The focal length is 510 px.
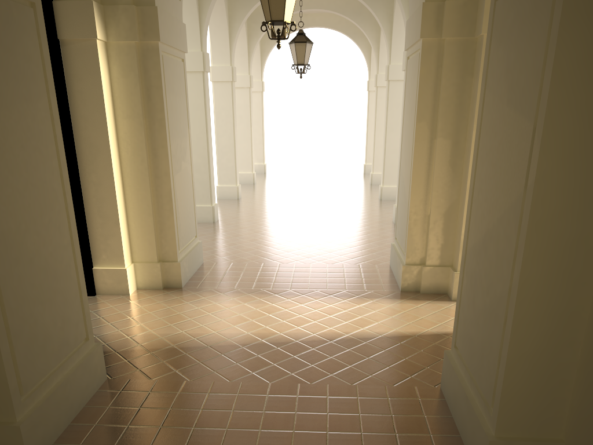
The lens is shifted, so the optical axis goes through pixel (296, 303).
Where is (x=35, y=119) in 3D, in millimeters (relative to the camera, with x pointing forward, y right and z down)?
(4070, -2098, -1479)

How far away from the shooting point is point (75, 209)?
7.38m

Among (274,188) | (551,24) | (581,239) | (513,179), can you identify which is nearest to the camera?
(551,24)

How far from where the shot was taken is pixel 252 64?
2223 cm

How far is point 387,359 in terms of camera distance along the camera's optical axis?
5799 mm

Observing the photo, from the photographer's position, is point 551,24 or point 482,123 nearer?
point 551,24

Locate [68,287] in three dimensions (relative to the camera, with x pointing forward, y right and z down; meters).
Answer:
(4.65, -2.09, -0.14)

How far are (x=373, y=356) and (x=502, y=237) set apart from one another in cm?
259

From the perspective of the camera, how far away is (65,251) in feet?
15.0

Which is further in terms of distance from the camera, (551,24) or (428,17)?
(428,17)

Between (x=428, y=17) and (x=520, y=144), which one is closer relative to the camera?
(x=520, y=144)

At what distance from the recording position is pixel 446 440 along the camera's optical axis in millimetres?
4357

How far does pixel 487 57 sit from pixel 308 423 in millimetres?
3395

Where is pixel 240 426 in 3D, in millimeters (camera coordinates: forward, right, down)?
(4563, -503, 1109)

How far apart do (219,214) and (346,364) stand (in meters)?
9.54

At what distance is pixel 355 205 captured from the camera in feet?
50.6

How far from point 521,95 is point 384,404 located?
2.89 metres

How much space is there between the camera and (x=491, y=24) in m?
3.92

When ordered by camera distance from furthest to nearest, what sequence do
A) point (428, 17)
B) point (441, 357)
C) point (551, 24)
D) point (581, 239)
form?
point (428, 17)
point (441, 357)
point (581, 239)
point (551, 24)

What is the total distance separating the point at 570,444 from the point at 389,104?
13.9 meters

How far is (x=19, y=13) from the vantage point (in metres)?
3.84

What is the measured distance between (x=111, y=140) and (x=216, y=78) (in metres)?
9.43

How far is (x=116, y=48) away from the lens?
22.9 ft
